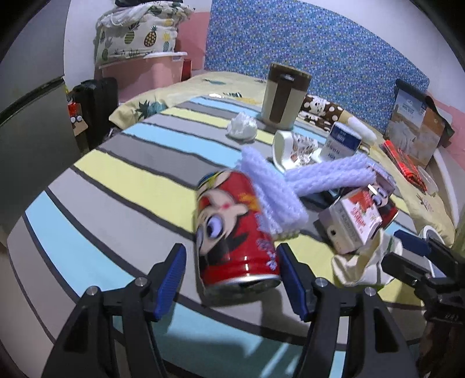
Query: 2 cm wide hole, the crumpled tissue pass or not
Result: No.
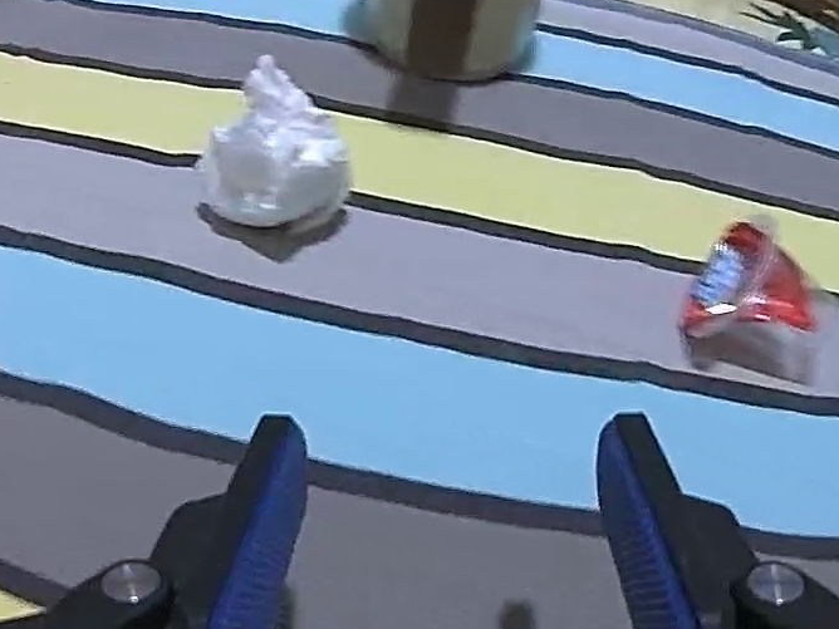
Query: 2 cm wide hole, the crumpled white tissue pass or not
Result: No.
